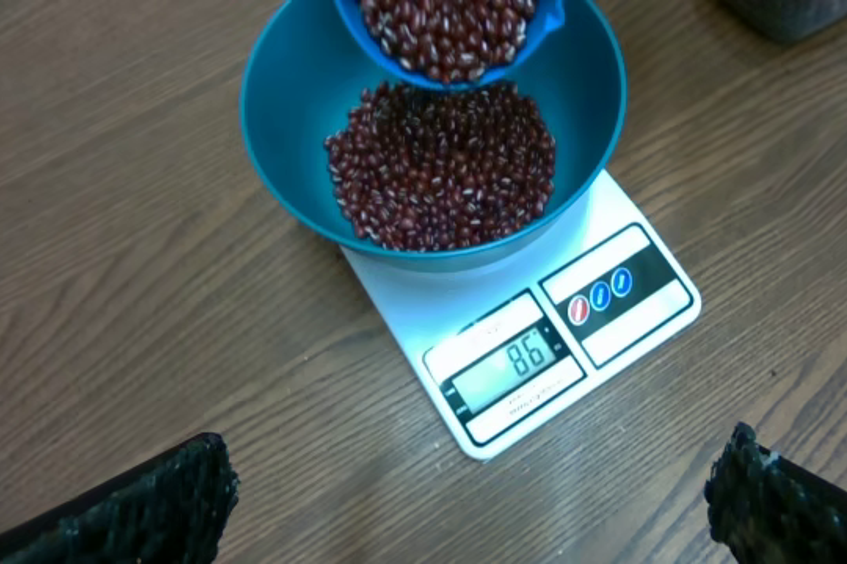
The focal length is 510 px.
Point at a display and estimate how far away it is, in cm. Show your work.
Position in the image: (523, 354)
Edges: (463, 397), (547, 341)
Size in the image = √((547 − 463)² + (397 − 341)²) = 101 px
Physical size ≈ 5.2 cm
Depth = focal length × physical size ÷ size in the image = 510 × 5.2 ÷ 101 = 26.3 cm
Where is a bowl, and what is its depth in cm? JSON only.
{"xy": [311, 69], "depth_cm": 25.9}
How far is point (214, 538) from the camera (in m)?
0.090
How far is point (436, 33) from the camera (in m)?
0.202
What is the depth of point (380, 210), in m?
0.258
